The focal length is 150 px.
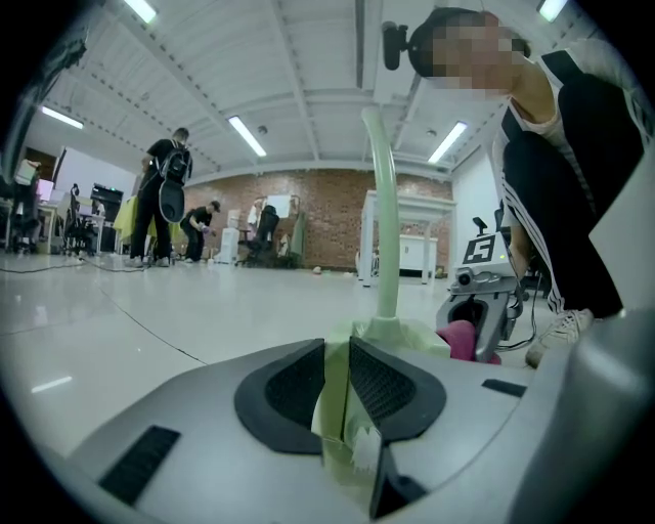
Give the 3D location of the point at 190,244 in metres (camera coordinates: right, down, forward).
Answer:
(-2.671, -0.330, 2.253)

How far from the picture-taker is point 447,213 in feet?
3.87

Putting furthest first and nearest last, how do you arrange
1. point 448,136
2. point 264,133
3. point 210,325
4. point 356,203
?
point 356,203 → point 264,133 → point 448,136 → point 210,325

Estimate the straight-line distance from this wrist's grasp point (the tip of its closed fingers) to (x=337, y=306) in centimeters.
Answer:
54.7

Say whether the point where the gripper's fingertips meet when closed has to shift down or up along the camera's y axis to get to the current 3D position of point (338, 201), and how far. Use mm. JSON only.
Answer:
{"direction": "up", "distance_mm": 1468}

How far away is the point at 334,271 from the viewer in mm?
3203

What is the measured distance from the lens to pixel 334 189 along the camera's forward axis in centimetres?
345.4

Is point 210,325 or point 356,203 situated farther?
point 356,203

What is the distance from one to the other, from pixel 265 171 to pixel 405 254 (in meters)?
4.00

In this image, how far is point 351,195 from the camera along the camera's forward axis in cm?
342.1

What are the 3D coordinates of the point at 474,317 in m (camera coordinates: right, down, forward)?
(0.206, 0.083, 0.173)

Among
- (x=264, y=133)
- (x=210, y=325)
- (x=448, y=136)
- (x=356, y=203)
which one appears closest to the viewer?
(x=210, y=325)

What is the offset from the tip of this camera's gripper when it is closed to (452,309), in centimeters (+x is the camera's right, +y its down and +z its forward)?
(16.4, 1.6, 7.7)

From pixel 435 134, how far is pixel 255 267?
413.8 centimetres

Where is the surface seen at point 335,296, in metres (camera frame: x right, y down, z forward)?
(0.005, 0.193, 0.845)

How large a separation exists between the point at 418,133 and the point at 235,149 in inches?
171.09

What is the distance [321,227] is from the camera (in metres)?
3.46

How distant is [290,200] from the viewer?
311.7cm

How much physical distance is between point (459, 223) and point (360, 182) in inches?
102.06

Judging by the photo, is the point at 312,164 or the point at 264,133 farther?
the point at 312,164

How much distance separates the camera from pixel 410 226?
330.6 cm

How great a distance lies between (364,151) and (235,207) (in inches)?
138.92

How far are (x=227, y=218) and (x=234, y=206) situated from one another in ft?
1.28

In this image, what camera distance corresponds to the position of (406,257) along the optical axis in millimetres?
2817

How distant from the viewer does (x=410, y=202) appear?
3.732ft

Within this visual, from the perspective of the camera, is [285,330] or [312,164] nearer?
[285,330]

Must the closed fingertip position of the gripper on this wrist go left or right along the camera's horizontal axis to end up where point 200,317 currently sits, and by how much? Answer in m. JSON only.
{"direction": "left", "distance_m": 0.407}
